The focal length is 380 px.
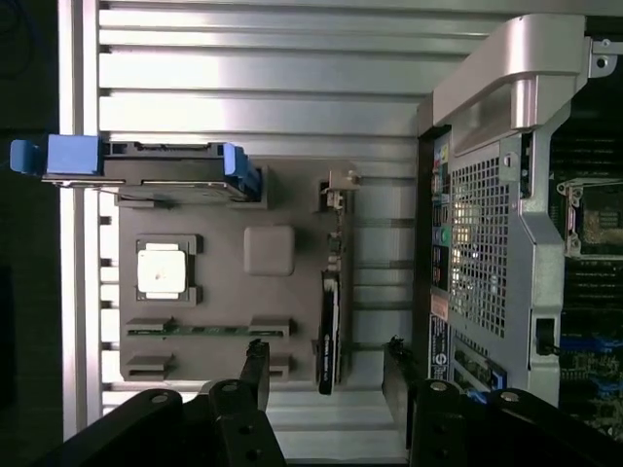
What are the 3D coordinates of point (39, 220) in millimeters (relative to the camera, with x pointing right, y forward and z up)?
(-847, 1184, 55)

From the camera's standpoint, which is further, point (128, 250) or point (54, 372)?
point (54, 372)

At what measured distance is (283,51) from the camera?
1.174ft

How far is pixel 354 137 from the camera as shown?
36.2 cm

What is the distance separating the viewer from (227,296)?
358mm

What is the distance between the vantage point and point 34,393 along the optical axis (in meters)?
1.193

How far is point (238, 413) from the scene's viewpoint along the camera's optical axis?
8.8cm

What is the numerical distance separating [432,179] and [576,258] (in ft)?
0.509

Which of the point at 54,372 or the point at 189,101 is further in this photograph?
the point at 54,372

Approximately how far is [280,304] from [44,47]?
131.3 cm

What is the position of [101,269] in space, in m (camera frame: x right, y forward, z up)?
(-0.198, 0.360, -0.029)

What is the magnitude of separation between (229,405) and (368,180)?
297 mm

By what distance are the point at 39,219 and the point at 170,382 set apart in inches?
43.49

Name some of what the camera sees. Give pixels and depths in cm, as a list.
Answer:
- gpu (330, 292): 28.5 cm

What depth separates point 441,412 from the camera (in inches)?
3.58

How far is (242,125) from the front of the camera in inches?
14.14

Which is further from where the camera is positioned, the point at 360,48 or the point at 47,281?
the point at 47,281

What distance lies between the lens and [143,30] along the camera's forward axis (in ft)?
1.167
